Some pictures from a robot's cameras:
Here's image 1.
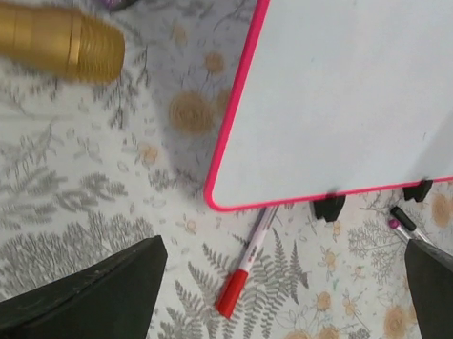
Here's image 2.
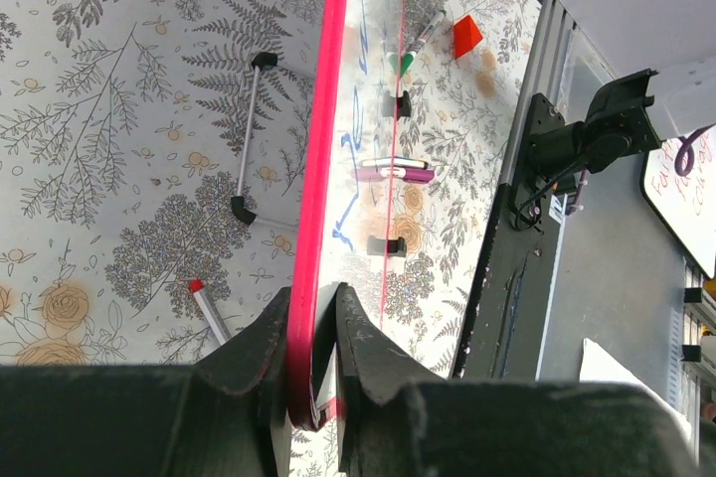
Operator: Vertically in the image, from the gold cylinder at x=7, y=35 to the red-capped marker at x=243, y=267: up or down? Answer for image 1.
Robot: down
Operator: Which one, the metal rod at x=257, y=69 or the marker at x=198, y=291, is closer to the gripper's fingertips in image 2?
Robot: marker
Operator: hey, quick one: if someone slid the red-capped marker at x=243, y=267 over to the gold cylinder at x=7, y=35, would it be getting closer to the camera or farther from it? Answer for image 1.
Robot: closer
